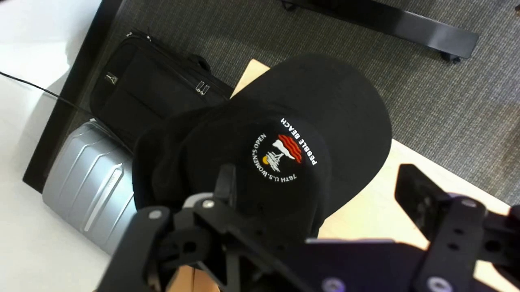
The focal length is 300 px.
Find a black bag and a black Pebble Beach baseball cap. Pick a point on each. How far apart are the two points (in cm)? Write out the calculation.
Black bag: at (156, 84), depth ≈ 92.9 cm
Black Pebble Beach baseball cap: at (300, 131), depth ≈ 26.2 cm
Gap in the image plane ≈ 40.6 cm
Depth gap = 92.9 - 26.2 = 66.7 cm
Straight-line distance = √(gap in the image plane² + depth gap²) = √(40.6² + 66.7²) = 78.1 cm
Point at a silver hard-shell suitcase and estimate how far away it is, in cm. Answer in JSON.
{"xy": [87, 194], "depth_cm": 100.9}
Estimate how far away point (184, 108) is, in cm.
91.1
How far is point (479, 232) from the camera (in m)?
0.092
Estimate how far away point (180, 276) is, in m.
0.335
